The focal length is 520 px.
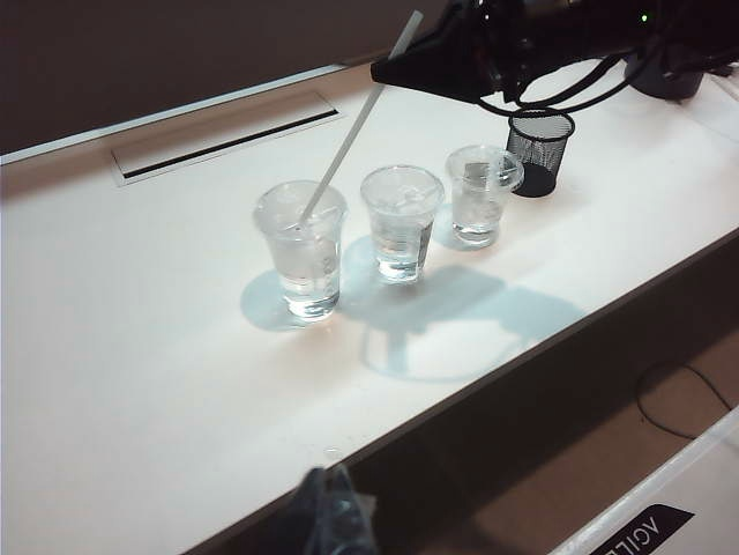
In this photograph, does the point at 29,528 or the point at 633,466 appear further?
the point at 633,466

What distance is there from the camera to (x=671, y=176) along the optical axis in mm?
822

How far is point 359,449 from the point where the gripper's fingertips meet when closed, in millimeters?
445

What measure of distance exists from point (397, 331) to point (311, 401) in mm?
132

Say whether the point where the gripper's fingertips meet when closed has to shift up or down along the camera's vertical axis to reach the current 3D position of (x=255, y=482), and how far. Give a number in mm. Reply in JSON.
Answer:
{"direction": "down", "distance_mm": 154}

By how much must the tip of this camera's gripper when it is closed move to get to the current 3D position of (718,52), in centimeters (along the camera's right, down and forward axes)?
(23.9, -19.1, 26.0)

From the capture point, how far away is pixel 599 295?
2.146ft

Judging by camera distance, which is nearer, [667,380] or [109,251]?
[109,251]

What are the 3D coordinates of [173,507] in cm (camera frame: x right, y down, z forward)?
(-18.7, 20.7, 47.9)

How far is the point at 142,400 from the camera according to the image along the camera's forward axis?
0.553 metres

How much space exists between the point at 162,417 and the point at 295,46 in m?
0.704

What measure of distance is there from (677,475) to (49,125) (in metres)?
0.963

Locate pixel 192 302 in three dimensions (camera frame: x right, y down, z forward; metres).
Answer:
(-0.229, 0.029, 0.644)

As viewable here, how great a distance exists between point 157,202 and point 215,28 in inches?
12.39

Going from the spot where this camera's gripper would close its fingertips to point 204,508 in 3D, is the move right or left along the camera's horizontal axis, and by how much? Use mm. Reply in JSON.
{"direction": "left", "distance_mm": 149}

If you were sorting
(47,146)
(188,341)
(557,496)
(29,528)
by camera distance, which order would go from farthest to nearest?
(557,496), (47,146), (188,341), (29,528)

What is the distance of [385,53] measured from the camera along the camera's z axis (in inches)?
42.28

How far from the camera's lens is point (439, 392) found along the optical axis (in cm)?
56.1

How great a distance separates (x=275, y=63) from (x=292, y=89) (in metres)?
0.058

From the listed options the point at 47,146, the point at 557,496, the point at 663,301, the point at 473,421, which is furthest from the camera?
the point at 663,301

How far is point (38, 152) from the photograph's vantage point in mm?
847

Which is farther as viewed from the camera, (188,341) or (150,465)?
(188,341)

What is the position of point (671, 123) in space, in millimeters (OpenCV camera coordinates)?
(514, -274, 927)

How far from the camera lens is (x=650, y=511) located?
0.475 metres

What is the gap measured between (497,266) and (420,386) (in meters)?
0.212

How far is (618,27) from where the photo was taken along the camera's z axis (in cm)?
37.1

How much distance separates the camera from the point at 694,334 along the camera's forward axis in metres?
1.720
